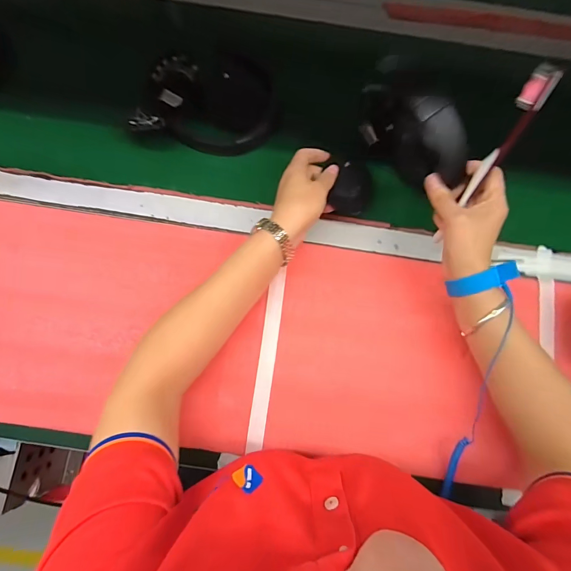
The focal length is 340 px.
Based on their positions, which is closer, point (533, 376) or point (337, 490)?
point (337, 490)

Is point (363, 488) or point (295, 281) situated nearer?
point (363, 488)

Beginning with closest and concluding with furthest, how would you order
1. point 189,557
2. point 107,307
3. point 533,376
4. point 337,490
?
point 189,557 < point 337,490 < point 533,376 < point 107,307

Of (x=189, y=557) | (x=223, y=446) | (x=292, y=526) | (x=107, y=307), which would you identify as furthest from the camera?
(x=107, y=307)

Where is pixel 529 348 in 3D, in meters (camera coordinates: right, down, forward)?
(0.258, 0.068, 0.348)

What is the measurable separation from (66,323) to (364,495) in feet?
1.320

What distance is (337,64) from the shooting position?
0.443 meters

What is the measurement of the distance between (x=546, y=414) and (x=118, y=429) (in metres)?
0.411

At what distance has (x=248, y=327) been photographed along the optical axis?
421 millimetres

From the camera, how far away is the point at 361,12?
1.829 ft

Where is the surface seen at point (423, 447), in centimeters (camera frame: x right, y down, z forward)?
(16.6, 19.6, 38.7)

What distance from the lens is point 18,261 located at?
0.440m

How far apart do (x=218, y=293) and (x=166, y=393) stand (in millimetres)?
106

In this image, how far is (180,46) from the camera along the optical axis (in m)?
0.499

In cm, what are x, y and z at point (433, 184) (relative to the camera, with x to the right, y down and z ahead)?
(15.8, -10.6, 36.8)

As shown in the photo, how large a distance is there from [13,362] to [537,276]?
680mm

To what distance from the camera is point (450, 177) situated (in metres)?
0.367

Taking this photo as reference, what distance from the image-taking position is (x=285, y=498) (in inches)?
10.22

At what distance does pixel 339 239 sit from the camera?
46.6 cm

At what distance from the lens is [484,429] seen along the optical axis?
0.402 m

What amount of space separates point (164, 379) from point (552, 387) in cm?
38.1

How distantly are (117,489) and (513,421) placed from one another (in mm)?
393

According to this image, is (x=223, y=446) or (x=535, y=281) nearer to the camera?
(x=223, y=446)
